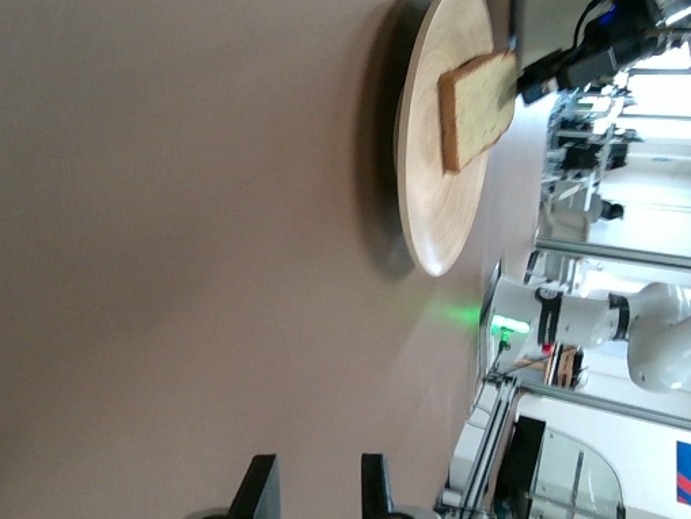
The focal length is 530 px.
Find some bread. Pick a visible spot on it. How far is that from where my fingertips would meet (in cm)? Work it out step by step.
Where the fingertips would meet: at (321, 484), depth ~ 16.4 cm
Bread: at (475, 93), depth ~ 57.2 cm
Ahead = object depth - fingertip depth = 57.2 - 16.4 = 40.8 cm
Right of the fingertips ~ 14.3 cm
Down from the fingertips ~ -27.2 cm
Straight-line distance = sqrt(ahead**2 + right**2 + down**2) = sqrt(40.8**2 + 14.3**2 + (-27.2)**2) = 51.1 cm
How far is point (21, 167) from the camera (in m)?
0.191
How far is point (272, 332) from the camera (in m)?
0.364
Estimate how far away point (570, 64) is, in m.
0.610
